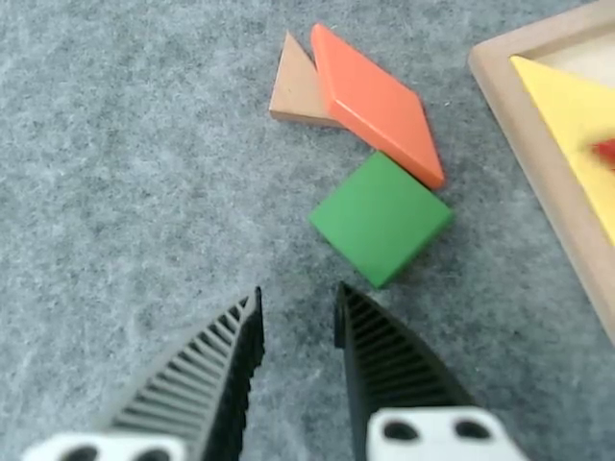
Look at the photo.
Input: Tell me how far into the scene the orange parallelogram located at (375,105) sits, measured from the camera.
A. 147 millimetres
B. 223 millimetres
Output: A
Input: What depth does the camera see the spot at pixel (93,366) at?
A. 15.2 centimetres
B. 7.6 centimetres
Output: A
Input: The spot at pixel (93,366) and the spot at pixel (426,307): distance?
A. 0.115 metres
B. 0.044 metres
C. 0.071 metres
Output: A
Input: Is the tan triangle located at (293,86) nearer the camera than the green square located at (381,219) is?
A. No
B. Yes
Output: A
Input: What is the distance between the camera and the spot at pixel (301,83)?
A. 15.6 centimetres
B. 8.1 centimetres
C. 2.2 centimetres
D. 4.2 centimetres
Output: A
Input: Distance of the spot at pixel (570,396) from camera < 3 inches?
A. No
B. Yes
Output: A
